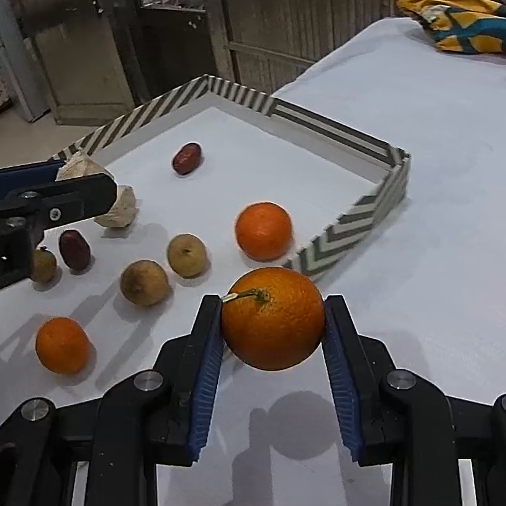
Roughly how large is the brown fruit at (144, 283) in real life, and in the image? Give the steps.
Actual size ≈ 2.6 cm
Endpoints: (130, 264), (158, 301)
Apparent size = √((158 - 130)² + (301 - 264)²) = 46 px
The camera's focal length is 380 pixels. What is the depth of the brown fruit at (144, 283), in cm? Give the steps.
Depth = focal length × actual size / apparent size = 380 × 2.6 / 46 = 21.5 cm
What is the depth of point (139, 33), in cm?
172.7
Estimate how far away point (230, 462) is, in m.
0.15
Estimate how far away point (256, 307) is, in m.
0.11
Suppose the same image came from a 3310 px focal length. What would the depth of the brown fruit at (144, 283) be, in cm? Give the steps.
Depth = focal length × actual size / apparent size = 3310 × 2.6 / 46 = 187.1 cm
